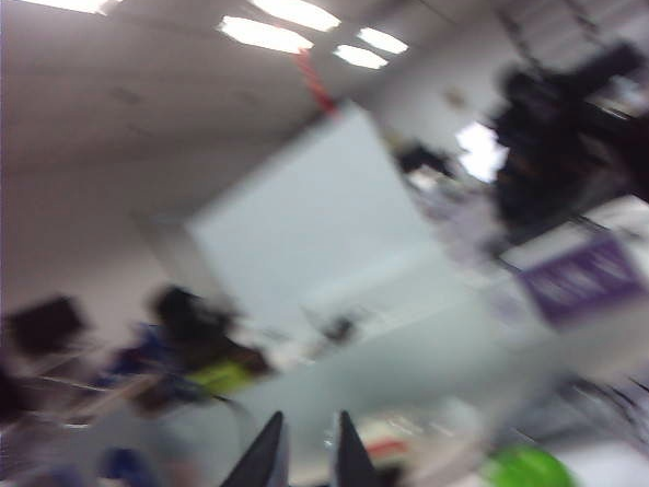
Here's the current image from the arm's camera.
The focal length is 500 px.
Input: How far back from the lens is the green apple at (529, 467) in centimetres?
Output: about 41.7 cm
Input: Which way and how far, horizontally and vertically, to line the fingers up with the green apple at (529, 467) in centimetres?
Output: 14.9 cm right and 31.1 cm down
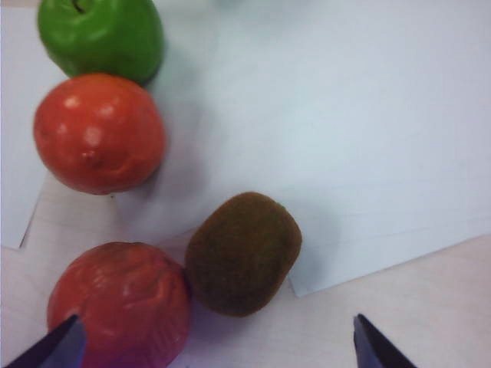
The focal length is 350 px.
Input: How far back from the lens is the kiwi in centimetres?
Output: about 18.3 cm
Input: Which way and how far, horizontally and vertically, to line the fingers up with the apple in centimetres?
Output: 8.5 cm left and 4.7 cm up
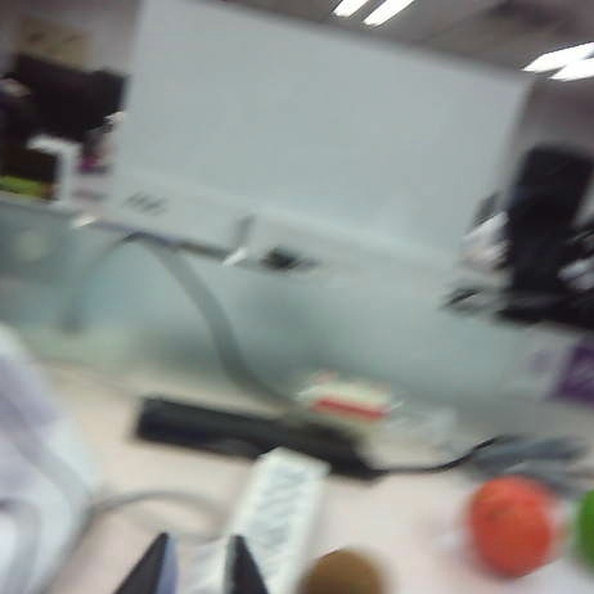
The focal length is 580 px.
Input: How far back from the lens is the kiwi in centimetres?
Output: about 37.5 cm
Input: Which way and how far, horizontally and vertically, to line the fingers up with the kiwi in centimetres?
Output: 6.1 cm right and 25.6 cm down
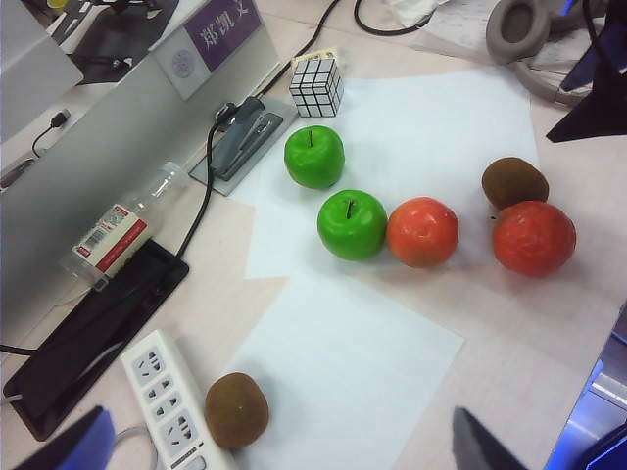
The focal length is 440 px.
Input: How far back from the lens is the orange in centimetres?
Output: about 45.1 cm
